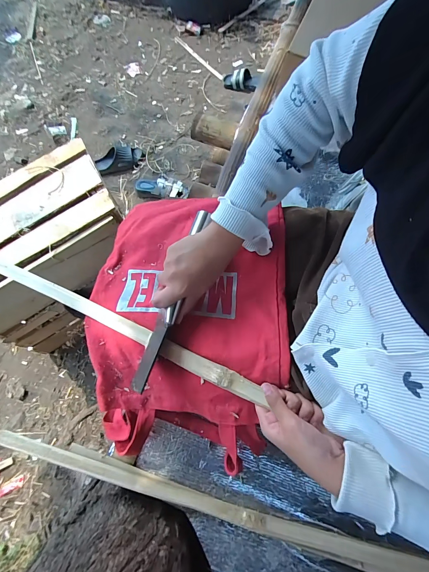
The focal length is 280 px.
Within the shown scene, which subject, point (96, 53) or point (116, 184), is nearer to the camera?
point (116, 184)

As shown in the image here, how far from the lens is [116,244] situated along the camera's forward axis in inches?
19.43

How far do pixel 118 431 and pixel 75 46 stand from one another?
2.086 metres

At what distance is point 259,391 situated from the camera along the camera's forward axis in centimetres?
36.9

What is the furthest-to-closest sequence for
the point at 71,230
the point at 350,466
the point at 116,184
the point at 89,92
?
1. the point at 89,92
2. the point at 116,184
3. the point at 71,230
4. the point at 350,466

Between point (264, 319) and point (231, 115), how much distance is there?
137.0 cm

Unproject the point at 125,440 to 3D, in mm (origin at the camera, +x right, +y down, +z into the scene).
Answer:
(-145, 251, 455)

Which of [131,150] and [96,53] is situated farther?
[96,53]

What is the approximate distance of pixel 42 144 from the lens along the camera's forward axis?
1.376 metres

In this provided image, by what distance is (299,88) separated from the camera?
299mm

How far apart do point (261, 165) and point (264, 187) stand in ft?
0.085

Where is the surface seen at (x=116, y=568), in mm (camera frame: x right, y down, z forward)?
(-107, 307, 304)

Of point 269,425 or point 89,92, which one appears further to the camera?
point 89,92

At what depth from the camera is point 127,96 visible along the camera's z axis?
57.30 inches

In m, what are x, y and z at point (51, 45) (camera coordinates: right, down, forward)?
(-0.934, -1.384, 1.607)

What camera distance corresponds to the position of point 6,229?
703mm

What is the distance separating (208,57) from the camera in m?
1.584

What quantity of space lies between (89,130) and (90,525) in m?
1.532

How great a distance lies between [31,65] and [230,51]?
1116 millimetres

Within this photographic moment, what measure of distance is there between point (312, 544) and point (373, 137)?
0.557 meters

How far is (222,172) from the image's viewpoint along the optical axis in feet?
1.987

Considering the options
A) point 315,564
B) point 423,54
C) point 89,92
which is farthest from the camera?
point 89,92

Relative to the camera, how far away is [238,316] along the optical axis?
0.415 metres
